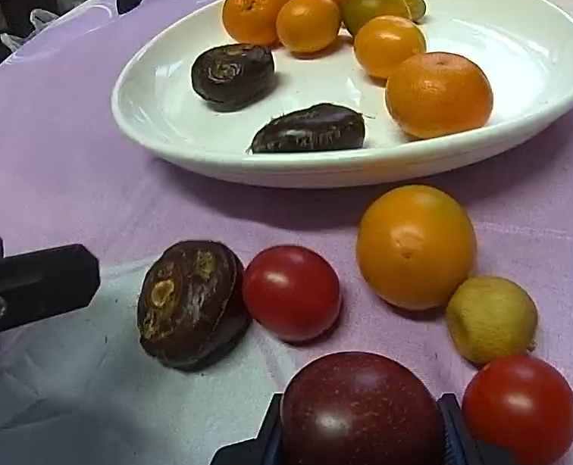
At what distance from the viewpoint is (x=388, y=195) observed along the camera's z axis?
0.140m

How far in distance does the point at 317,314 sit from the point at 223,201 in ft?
0.274

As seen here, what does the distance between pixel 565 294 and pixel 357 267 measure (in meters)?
0.072

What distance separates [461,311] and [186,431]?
9.0cm

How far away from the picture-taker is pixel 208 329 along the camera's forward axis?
13.7cm

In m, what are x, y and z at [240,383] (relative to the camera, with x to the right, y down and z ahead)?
(-0.015, 0.046, 0.140)

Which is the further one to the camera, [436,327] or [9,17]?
[9,17]

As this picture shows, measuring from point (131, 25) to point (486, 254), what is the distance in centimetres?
41.4

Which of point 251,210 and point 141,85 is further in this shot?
point 141,85

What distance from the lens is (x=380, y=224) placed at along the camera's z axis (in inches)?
5.32

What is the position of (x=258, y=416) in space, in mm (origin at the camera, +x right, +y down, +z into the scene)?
(-9, 54, 131)

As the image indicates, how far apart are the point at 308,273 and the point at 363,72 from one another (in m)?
0.152

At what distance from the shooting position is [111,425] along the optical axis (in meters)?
0.140

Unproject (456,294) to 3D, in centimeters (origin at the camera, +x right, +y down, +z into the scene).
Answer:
(4.7, 1.7, 12.3)

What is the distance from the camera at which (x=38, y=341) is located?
0.174 meters

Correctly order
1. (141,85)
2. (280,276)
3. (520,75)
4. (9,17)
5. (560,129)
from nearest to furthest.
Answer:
(280,276) < (560,129) < (520,75) < (141,85) < (9,17)

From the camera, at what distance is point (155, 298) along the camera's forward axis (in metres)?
0.147

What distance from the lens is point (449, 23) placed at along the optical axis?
0.270 m

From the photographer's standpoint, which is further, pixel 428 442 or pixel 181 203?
pixel 181 203

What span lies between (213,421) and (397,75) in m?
0.144

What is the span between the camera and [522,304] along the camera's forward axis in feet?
0.372

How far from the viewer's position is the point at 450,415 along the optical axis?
98 millimetres

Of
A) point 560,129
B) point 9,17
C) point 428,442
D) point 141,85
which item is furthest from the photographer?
point 9,17
